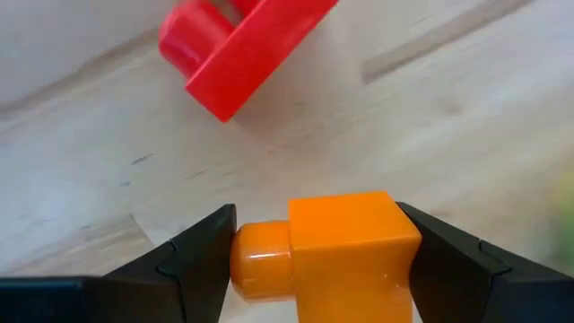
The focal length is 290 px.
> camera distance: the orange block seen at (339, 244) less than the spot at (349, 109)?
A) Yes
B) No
A
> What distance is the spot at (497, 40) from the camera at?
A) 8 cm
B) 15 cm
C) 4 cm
B
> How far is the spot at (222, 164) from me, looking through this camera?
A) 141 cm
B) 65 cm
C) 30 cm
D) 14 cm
D
